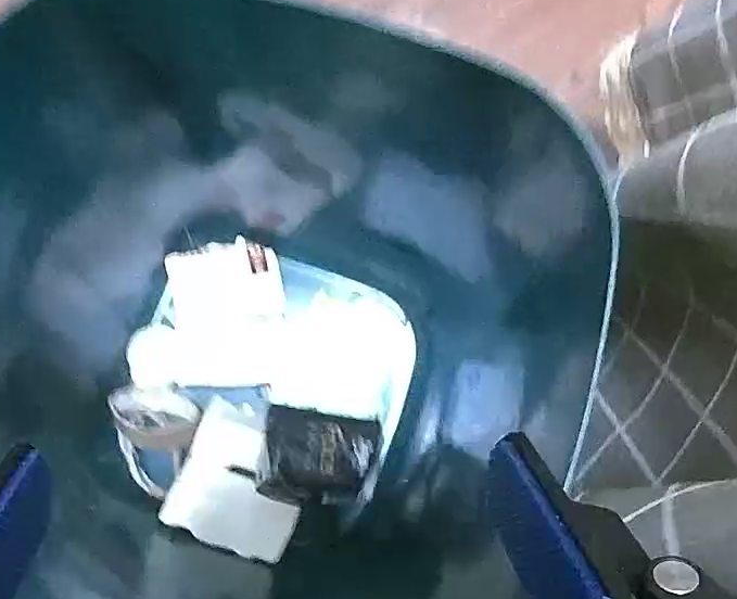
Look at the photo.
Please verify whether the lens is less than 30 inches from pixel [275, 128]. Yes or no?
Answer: Yes
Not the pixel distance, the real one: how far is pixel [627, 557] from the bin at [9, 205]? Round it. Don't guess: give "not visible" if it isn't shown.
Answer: 10 inches
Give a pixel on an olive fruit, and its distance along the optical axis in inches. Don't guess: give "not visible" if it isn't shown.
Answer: not visible
